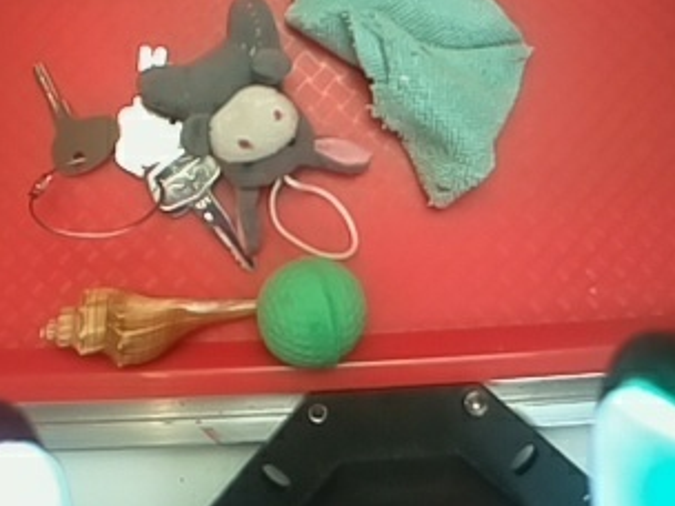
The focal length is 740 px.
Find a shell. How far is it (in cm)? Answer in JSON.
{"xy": [121, 327], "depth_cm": 27.7}
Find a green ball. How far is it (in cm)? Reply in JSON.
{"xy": [314, 314], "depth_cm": 26.8}
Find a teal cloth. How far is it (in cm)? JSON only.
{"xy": [418, 52], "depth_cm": 29.1}
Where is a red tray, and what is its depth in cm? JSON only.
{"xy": [640, 285], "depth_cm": 29.4}
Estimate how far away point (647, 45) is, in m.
0.304
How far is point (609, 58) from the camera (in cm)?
30.3
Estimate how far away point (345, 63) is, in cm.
29.9
